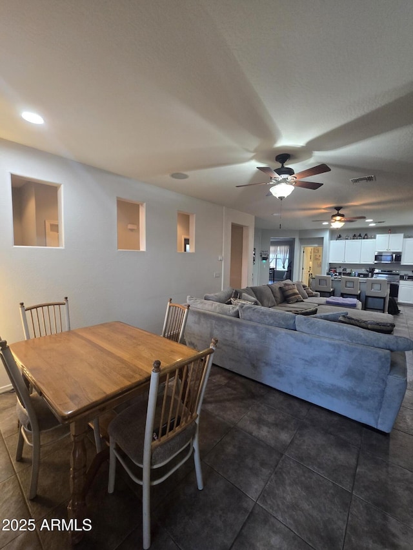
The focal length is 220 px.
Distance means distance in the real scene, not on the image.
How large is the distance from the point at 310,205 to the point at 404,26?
156 inches

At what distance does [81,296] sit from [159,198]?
79.7 inches

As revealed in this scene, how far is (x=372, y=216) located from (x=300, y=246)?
122 inches

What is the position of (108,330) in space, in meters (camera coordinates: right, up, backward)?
(-0.90, -0.51, -2.04)

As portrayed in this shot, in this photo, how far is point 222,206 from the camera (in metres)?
5.05

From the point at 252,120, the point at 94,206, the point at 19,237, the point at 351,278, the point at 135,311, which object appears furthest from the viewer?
the point at 351,278

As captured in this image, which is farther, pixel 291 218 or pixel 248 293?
pixel 291 218

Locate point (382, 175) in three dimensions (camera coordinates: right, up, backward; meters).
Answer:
(2.41, 1.35, -3.01)

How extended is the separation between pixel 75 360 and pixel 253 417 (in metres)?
1.59

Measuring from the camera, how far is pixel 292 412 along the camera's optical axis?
2094 millimetres

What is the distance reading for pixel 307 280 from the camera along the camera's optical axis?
9.93 meters

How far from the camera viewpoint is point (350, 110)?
170 centimetres

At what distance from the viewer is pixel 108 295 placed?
321 cm

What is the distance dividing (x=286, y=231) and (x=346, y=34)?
8.07 metres

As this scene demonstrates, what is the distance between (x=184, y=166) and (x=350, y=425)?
326 centimetres

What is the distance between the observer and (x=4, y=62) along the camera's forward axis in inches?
52.7

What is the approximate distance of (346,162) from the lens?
265 cm

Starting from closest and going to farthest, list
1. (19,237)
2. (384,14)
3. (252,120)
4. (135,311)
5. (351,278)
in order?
(384,14) < (252,120) < (135,311) < (19,237) < (351,278)

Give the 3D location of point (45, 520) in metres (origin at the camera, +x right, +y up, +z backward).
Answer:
(-0.88, -1.34, -1.21)

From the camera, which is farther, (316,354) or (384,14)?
(316,354)

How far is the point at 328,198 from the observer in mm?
4227

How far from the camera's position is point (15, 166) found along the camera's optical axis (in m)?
2.36

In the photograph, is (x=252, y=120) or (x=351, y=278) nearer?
(x=252, y=120)
